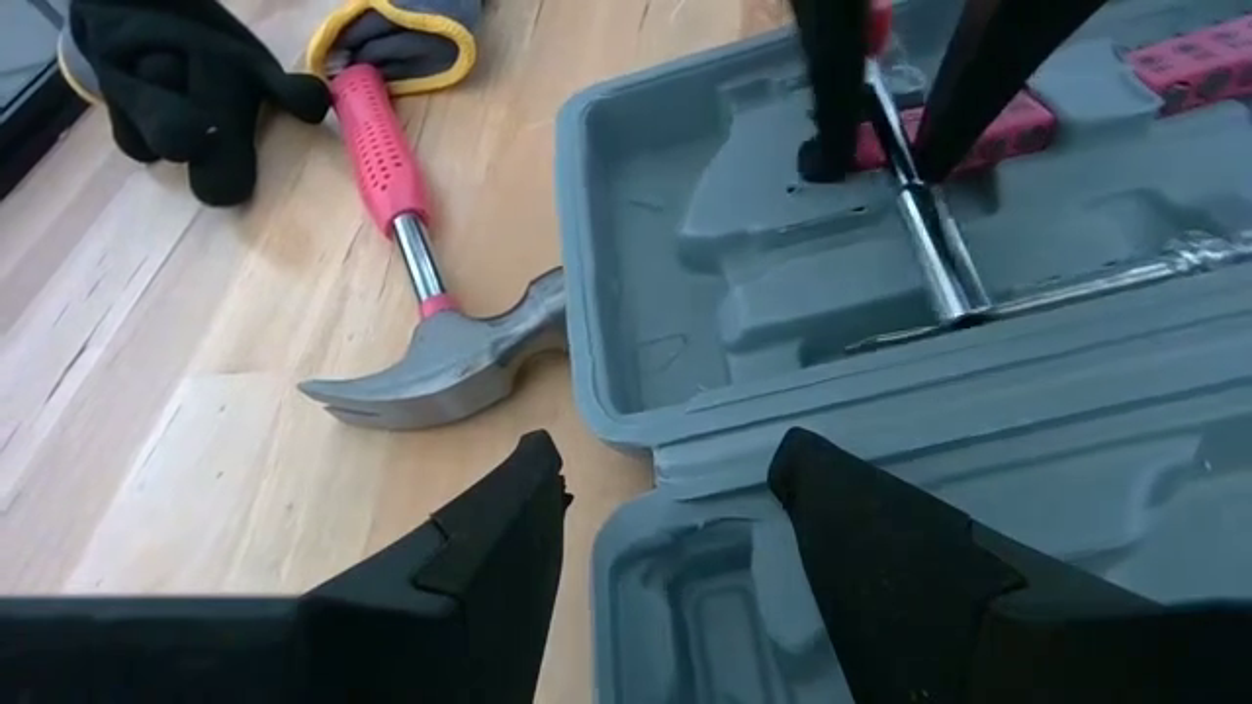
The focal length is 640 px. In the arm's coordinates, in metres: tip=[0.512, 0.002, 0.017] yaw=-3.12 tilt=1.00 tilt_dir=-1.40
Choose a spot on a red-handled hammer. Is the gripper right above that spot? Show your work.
Red-handled hammer: pixel (380, 157)
Going straight down, the gripper lands at: (694, 481)
Offset right in the picture ≈ -0.093 m
Offset up in the picture ≈ 0.122 m
Picture right, in the arm's axes = (cos(yaw), sin(yaw)) = (cos(-3.12), sin(-3.12)) = (-1.000, -0.022)
Picture up, in the arm's axes = (-sin(yaw), cos(yaw)) = (0.022, -1.000)
Move = offset right × picture right + offset up × picture up = -0.093 × (-1.000, -0.022) + 0.122 × (0.022, -1.000) = (0.096, -0.120) m
New position = tip + move = (0.512, 0.002) + (0.096, -0.120) = (0.608, -0.118) m
Length of the move = √(0.096² + (-0.120)²) = 0.154 m
Lined up (within 0.02 m)? 0.154 ≥ 0.02, so no
